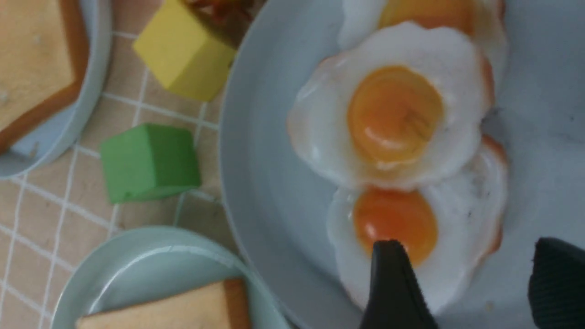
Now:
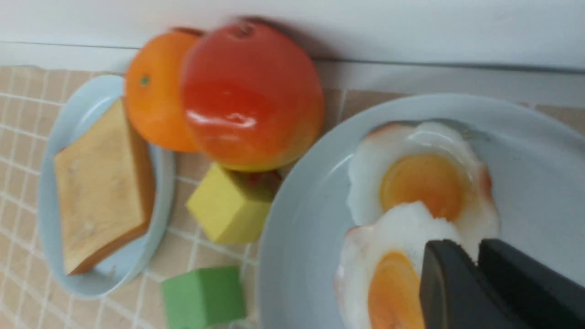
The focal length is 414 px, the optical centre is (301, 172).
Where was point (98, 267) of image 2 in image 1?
[15, 147]
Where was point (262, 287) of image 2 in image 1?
[225, 142]
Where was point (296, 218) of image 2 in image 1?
[267, 66]
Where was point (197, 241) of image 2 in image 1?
[140, 106]
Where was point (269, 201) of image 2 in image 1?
[234, 48]
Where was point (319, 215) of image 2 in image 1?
[293, 63]
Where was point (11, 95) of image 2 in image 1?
out of view
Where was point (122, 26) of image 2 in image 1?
out of view
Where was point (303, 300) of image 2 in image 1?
[271, 159]
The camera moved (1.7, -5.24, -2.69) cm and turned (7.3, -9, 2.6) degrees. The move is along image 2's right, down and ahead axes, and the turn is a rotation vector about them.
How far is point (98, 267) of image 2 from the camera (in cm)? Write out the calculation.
In image 1: (15, 147)
Lens distortion: small
With the camera's turn undone = (15, 147) rotated by (-7.3, 9, -2.6) degrees = (102, 210)
Disparity in y = 210 - 267 = -57 px
Pixels from centre = 210 - 172 = 38 px
Depth = (focal length * move down - pixels from centre * move ahead) / disparity = (414 * (-5.24) - 38 * (-2.69)) / (-57) = (-2169.36 - (-102.22)) / (-57) = -2067.14 / (-57) = 36.3 cm
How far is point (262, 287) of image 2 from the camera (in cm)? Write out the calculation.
In image 1: (225, 142)
Lens distortion: small
With the camera's turn undone = (225, 142) rotated by (-7.3, 9, -2.6) degrees = (291, 197)
Disparity in y = 197 - 287 = -90 px
Pixels from centre = 197 - 172 = 25 px
Depth = (focal length * move down - pixels from centre * move ahead) / disparity = (414 * (-5.24) - 25 * (-2.69)) / (-90) = (-2169.36 - (-67.25)) / (-90) = -2102.11 / (-90) = 23.4 cm
